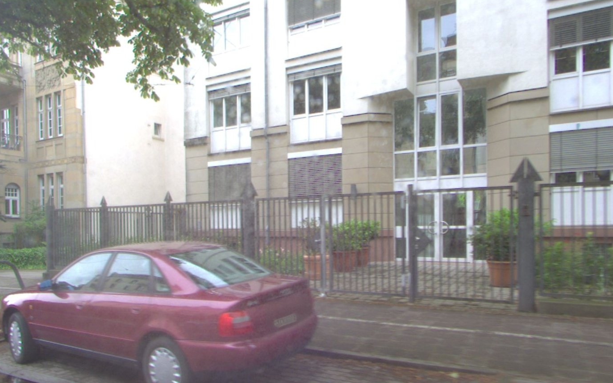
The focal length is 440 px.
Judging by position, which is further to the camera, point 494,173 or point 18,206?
point 18,206

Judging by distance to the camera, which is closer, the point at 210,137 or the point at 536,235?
the point at 536,235

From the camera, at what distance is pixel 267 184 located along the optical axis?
53.5 ft

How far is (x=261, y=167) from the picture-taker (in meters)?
16.6

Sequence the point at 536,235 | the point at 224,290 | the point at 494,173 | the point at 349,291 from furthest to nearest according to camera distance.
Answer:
the point at 494,173
the point at 349,291
the point at 536,235
the point at 224,290

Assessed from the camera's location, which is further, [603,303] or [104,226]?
[104,226]

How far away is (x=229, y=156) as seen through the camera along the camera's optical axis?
56.9ft

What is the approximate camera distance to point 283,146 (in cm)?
1619

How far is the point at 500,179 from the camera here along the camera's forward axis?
42.1ft

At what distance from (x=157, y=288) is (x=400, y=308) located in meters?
4.52

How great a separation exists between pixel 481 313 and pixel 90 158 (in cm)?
2134

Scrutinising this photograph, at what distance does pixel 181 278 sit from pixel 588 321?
5.72m

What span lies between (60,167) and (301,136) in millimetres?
14256

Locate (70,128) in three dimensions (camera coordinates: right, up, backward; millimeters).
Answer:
(-12031, 3047, -22399)

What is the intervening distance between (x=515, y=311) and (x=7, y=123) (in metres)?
29.2

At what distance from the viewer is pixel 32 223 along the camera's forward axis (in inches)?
827

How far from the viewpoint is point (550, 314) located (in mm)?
6632

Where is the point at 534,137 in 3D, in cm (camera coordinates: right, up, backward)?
(623, 140, -1231)

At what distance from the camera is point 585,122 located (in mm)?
11807

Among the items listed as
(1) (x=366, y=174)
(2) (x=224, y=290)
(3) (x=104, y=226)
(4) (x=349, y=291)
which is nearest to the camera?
(2) (x=224, y=290)

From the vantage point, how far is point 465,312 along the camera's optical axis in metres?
6.95

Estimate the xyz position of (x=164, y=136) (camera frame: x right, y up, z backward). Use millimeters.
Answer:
(-8753, 3247, -27272)

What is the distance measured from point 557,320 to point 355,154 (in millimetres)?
9188
